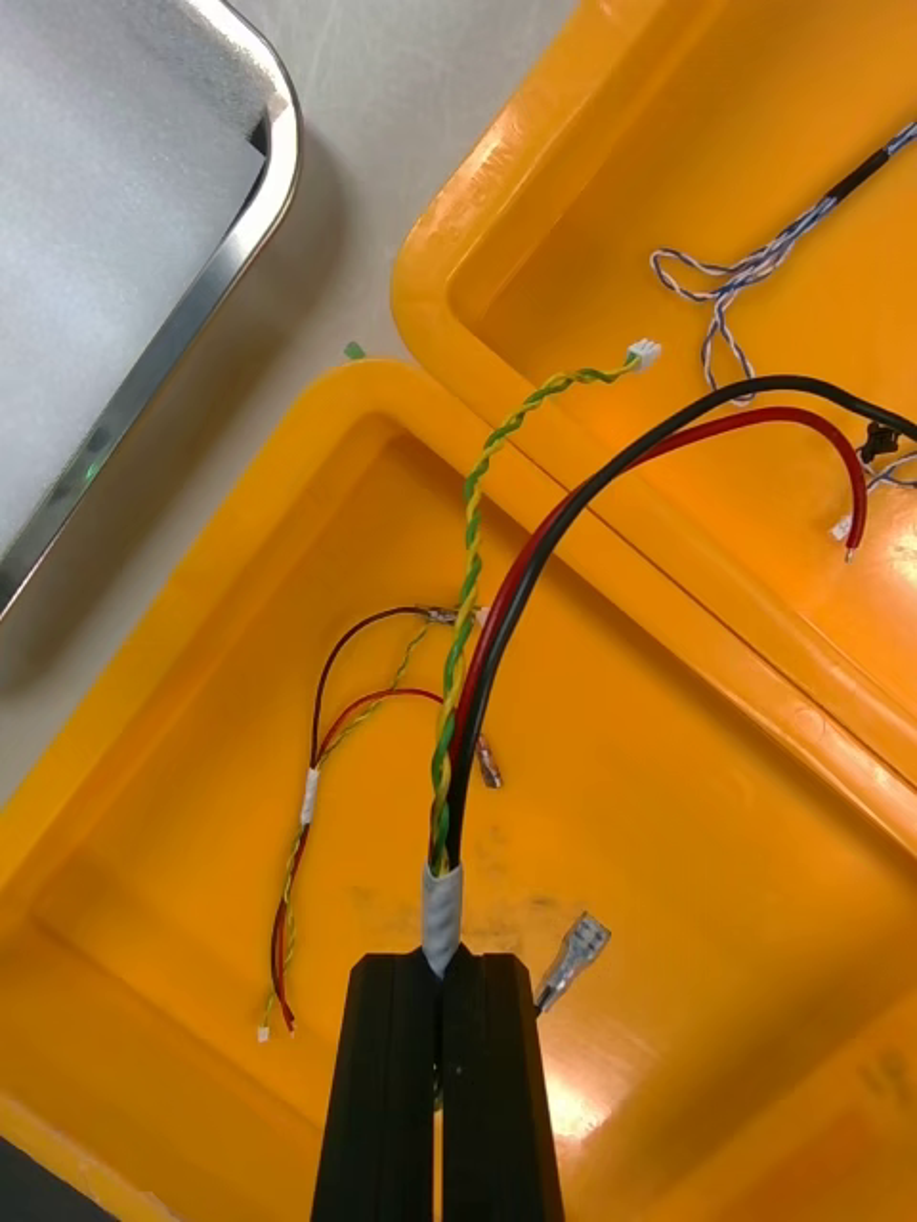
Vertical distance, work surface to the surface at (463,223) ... 7 centimeters
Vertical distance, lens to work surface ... 29 centimeters
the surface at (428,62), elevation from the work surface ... 0 centimeters
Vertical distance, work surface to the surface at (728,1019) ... 4 centimeters
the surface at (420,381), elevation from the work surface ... 7 centimeters
